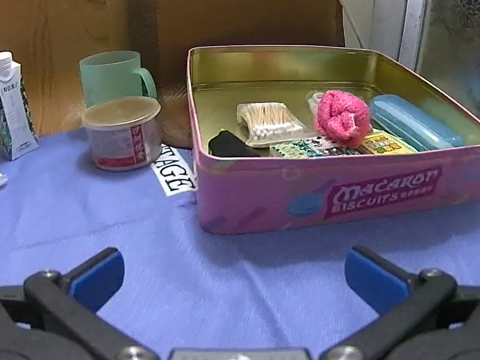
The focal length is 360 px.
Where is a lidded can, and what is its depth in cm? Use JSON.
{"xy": [122, 138], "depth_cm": 34.1}
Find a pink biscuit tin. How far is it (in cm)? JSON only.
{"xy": [350, 196], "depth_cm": 27.3}
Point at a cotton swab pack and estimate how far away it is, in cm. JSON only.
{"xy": [269, 123], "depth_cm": 38.3}
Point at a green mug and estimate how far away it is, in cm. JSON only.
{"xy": [114, 77], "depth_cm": 39.2}
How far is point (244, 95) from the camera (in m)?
0.503
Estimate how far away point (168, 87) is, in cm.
50.8
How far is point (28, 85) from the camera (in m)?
0.448
